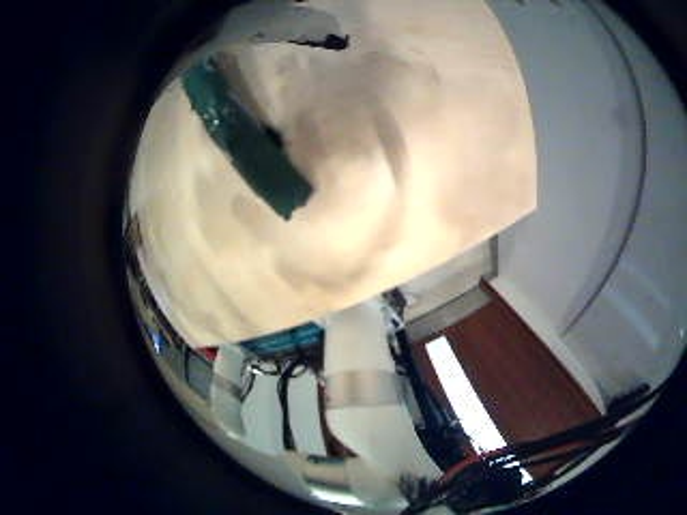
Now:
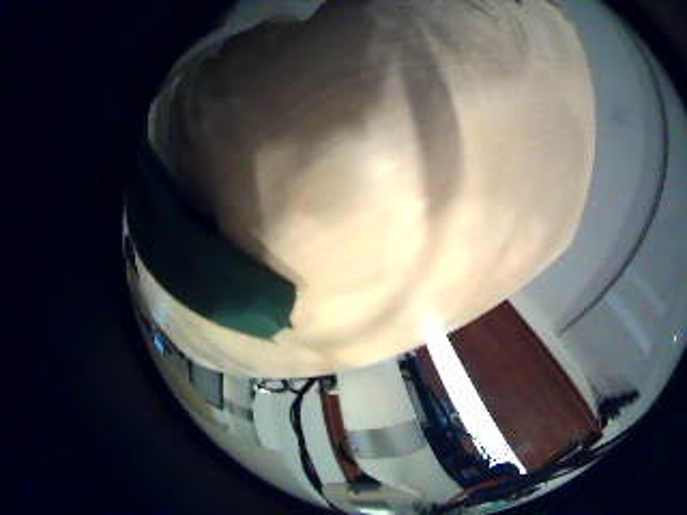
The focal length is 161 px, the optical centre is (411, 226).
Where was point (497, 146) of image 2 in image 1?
[415, 117]
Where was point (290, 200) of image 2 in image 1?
[321, 139]
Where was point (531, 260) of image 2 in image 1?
[479, 206]
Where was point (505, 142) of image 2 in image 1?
[421, 114]
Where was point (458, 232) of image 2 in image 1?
[401, 163]
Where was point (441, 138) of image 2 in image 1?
[384, 115]
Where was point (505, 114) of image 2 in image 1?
[418, 101]
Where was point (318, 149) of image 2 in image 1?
[335, 119]
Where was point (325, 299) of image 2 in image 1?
[326, 200]
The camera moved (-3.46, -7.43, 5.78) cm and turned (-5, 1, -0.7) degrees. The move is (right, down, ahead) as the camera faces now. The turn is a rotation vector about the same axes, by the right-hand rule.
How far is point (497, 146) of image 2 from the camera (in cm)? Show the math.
In image 1: (415, 117)
Lens distortion: too large to triangulate
Estimated depth ≈ 6.1 cm
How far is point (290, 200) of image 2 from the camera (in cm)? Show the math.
In image 1: (321, 139)
Lens distortion: too large to triangulate
Estimated depth ≈ 4.7 cm
